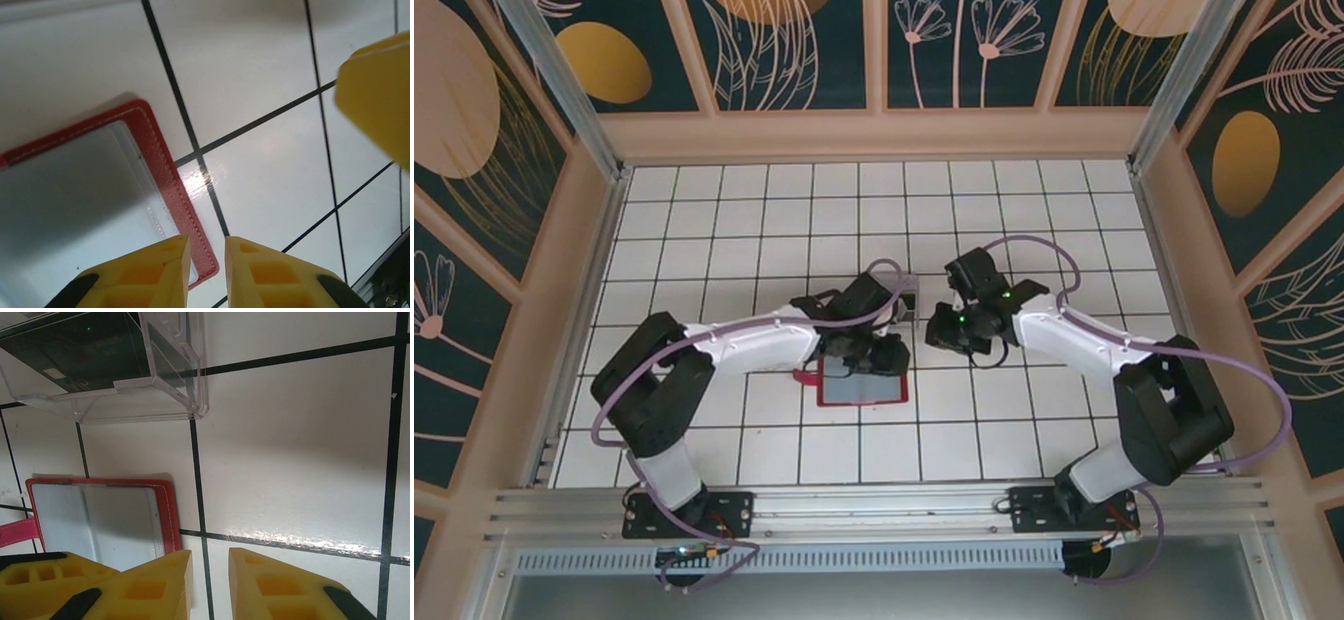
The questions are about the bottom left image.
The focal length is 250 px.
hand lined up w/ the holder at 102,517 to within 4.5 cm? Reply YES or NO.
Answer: NO.
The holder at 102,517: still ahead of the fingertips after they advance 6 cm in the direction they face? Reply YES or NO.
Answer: YES.
